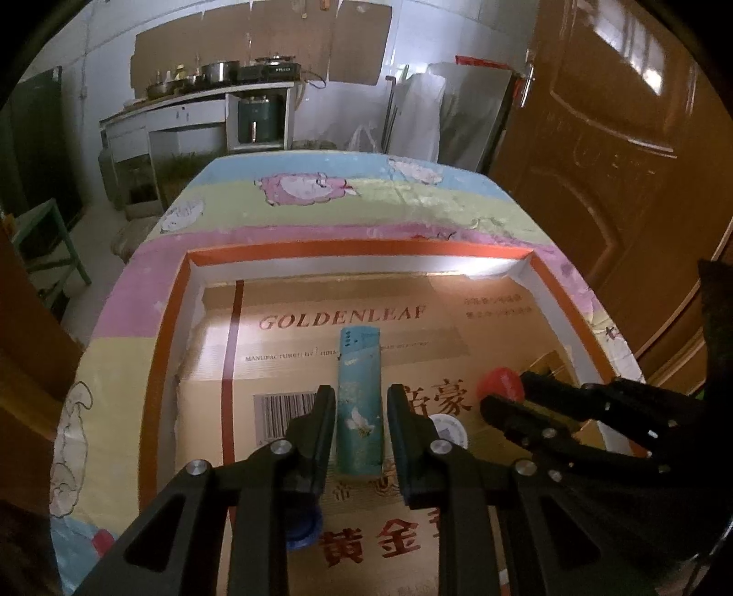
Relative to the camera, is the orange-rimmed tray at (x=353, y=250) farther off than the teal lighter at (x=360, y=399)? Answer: Yep.
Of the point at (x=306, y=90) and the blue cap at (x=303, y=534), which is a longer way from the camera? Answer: The point at (x=306, y=90).
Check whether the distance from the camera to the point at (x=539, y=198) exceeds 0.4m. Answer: Yep.
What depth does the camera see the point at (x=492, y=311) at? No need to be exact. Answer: 21cm.
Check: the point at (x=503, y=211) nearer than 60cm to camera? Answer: Yep.
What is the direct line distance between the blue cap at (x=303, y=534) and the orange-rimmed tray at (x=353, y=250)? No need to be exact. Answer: 18cm.
